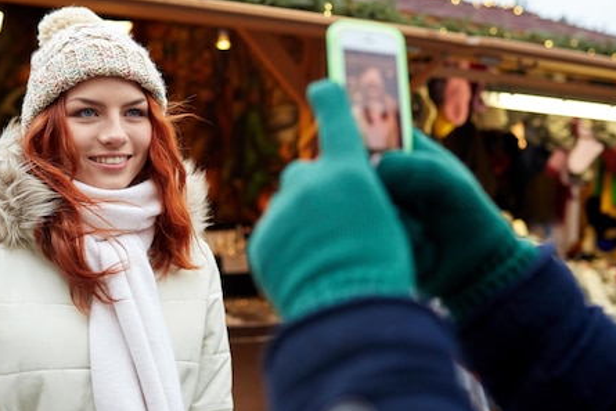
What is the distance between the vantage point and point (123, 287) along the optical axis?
5.99 ft

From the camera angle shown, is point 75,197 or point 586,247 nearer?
point 75,197

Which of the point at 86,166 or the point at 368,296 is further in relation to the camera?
the point at 86,166

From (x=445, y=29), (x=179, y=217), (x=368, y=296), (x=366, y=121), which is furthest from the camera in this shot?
(x=445, y=29)

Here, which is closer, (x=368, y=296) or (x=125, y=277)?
(x=368, y=296)

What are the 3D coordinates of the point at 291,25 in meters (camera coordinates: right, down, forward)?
(-0.09, -0.93, 4.29)

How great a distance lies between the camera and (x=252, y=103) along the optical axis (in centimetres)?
589

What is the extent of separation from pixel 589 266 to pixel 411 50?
7.89 ft

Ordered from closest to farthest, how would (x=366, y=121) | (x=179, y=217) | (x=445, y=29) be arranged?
(x=366, y=121) < (x=179, y=217) < (x=445, y=29)

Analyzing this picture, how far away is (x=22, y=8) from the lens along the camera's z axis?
5.09m

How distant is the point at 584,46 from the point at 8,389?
194 inches

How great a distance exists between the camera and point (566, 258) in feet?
21.5

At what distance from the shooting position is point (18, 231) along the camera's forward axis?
1.77m

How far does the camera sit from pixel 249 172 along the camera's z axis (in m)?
5.85

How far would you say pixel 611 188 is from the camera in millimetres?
6719

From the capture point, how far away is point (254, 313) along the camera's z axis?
210 inches

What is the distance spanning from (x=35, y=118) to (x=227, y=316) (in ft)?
10.9

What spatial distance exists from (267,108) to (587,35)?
3.11 meters

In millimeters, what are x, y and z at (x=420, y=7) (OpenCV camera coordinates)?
(854, -1507, 6346)

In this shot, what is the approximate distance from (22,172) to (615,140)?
18.1 feet

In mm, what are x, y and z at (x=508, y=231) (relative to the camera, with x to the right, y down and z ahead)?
(194, 25, 810)

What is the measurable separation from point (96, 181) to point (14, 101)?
3.58 meters

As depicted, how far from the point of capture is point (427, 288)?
80 centimetres
